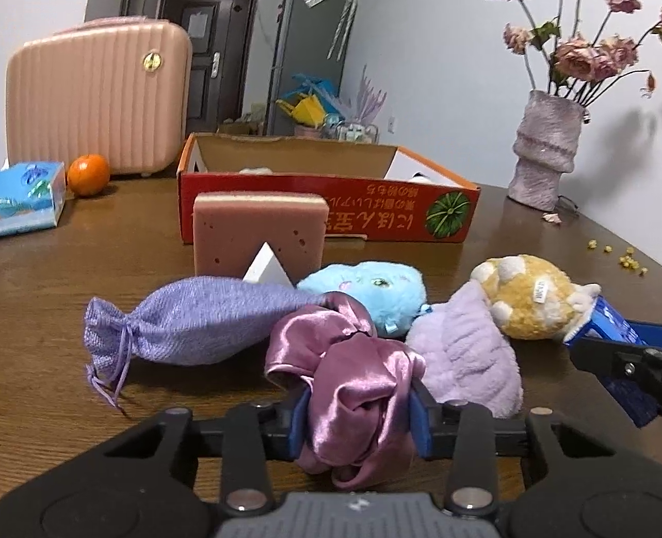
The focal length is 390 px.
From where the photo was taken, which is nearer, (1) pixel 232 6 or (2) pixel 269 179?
(2) pixel 269 179

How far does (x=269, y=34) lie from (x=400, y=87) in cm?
306.6

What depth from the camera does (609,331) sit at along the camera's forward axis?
16.0 cm

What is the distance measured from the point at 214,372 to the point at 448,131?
145.1 centimetres

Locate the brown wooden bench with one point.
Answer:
(28, 319)

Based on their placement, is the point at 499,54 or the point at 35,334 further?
the point at 499,54

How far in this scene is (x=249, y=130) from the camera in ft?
13.283

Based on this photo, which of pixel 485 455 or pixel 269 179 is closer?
pixel 485 455

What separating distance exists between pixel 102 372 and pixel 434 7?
6.174 ft

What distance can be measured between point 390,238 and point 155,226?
0.252 m

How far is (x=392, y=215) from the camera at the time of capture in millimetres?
395

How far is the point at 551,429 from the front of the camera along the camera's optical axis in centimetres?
7.9

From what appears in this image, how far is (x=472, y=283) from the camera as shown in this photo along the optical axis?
241mm

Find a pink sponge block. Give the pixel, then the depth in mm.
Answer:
(260, 236), 275 mm

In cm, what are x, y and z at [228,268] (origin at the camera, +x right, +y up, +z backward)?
(-7.6, 0.1, -27.9)

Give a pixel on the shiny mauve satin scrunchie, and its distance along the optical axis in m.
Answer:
(350,386), 0.121 m

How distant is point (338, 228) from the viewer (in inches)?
15.17

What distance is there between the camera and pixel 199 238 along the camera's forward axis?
0.263m

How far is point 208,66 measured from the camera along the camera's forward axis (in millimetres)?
4002

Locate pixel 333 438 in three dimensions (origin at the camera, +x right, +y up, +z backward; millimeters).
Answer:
(0, -53, -113)
